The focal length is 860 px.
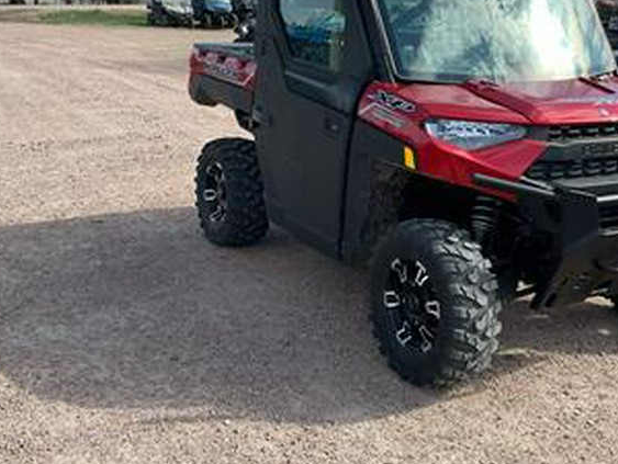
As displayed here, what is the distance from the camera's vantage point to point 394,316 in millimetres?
4045

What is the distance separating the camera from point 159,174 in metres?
7.99

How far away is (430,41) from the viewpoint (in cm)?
408

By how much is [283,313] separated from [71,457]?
5.48ft

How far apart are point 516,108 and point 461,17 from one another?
0.67 meters

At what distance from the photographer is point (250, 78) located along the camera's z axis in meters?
5.16

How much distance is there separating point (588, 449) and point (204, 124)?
772cm

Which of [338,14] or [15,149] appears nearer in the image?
[338,14]

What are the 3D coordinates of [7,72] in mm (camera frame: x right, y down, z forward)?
(-5863, -3089, 16518)

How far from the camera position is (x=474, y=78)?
13.2ft

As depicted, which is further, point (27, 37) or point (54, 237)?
point (27, 37)

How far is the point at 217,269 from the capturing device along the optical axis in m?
5.52

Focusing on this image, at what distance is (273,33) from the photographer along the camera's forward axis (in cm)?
477

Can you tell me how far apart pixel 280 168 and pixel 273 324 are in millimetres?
884

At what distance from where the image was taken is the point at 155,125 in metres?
10.5

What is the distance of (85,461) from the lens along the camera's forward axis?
3.41 meters

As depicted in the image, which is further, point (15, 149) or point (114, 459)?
point (15, 149)

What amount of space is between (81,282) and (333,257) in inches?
67.5

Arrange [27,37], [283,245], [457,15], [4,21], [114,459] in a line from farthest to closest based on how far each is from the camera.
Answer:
[4,21]
[27,37]
[283,245]
[457,15]
[114,459]

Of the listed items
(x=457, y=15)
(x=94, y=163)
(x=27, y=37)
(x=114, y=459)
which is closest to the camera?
(x=114, y=459)

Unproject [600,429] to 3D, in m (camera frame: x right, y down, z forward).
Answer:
(1.22, 0.82, 3.66)

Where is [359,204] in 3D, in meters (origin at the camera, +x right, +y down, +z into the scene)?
(0.25, -0.14, 4.26)

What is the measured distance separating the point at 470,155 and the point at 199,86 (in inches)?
115
